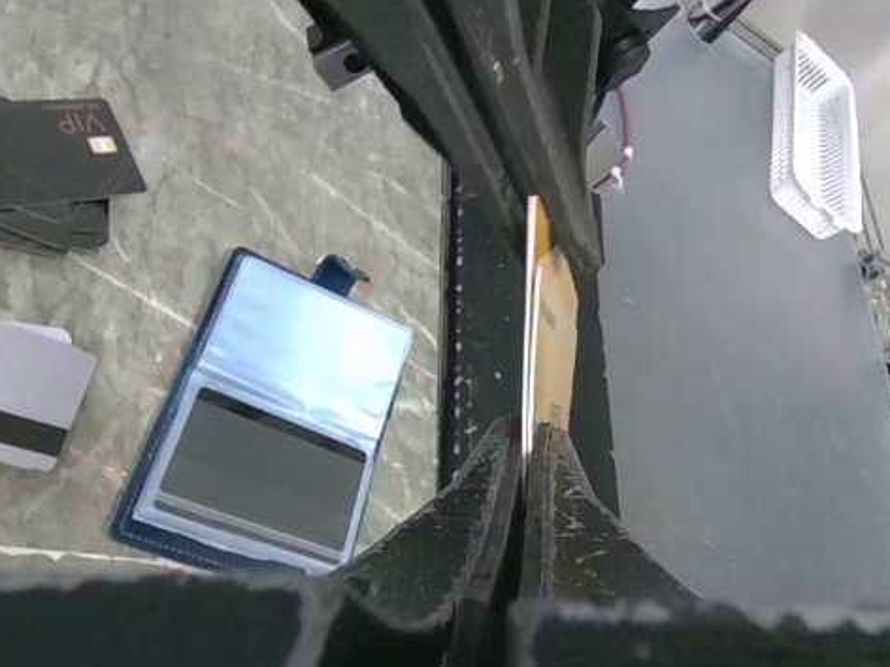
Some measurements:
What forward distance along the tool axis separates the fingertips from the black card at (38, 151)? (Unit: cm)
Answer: 21.8
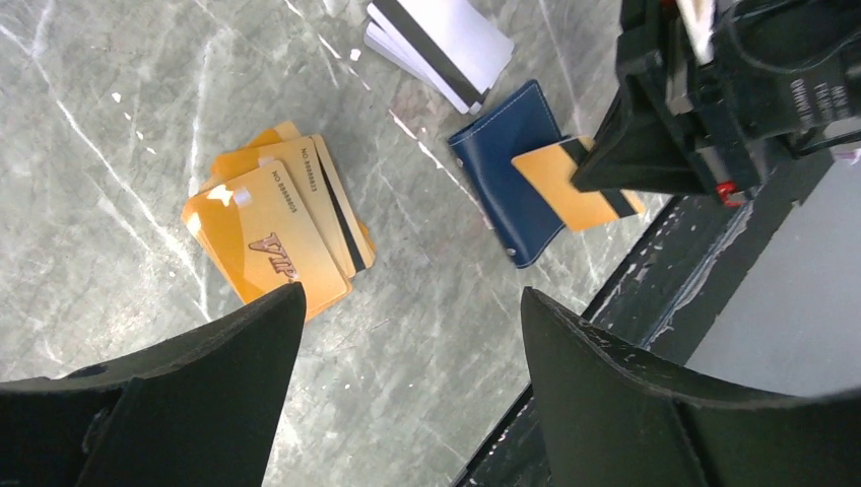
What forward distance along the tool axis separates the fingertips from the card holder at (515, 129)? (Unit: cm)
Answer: 16.1
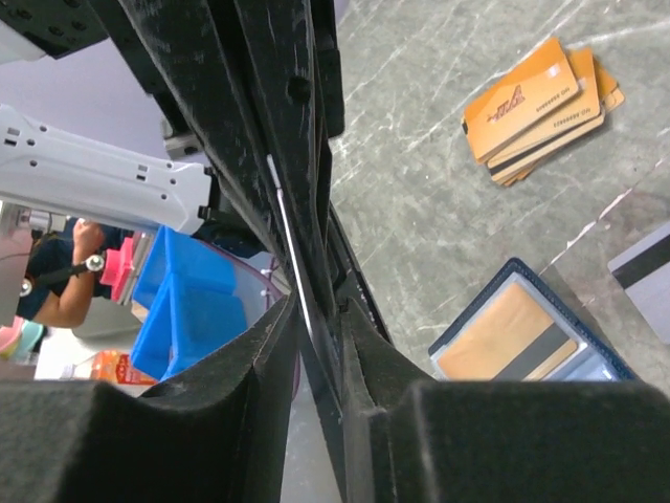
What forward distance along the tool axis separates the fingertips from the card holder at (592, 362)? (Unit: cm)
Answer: 3.6
